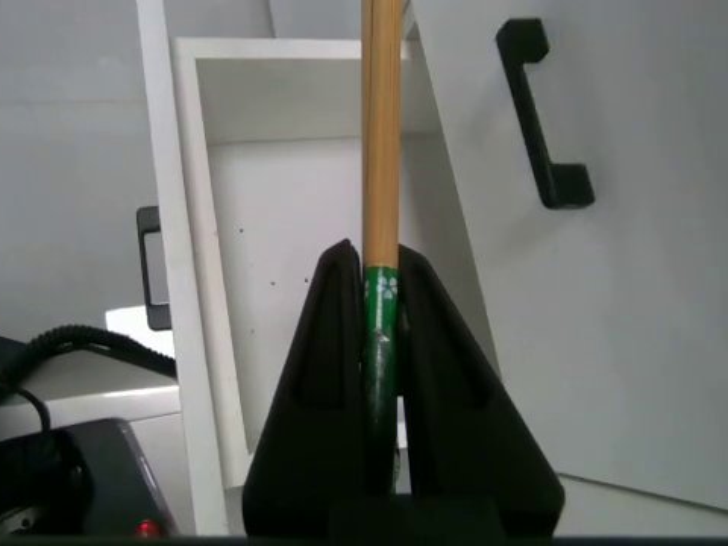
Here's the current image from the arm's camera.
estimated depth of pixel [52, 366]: 53 centimeters
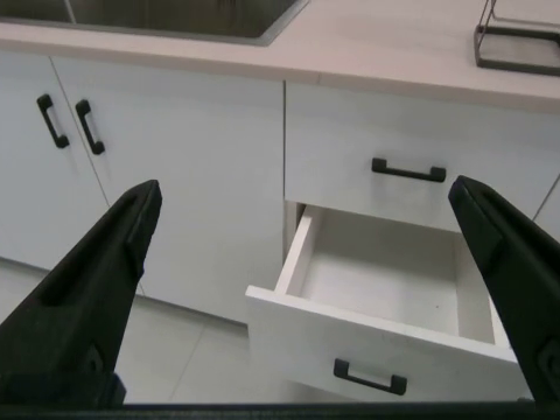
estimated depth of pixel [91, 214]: 82 centimeters
